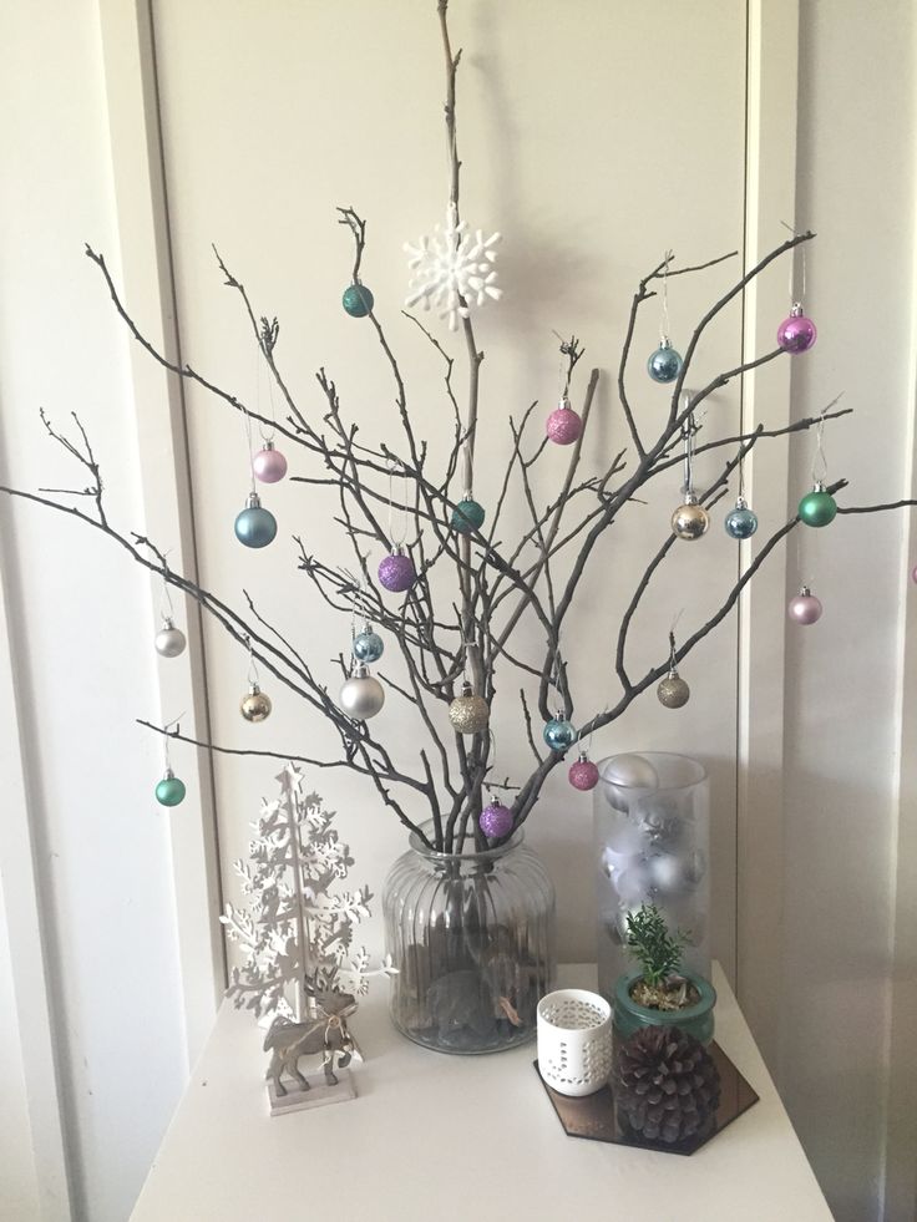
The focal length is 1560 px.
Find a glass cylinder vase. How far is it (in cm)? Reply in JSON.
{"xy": [650, 856], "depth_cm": 131.0}
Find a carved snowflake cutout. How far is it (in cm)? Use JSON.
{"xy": [452, 269], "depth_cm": 127.4}
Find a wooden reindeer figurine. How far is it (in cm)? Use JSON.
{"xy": [312, 1040], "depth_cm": 124.9}
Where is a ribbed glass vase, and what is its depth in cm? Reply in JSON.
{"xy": [470, 946], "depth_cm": 128.1}
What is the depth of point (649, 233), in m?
1.31
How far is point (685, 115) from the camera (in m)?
1.29
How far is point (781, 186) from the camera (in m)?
1.28
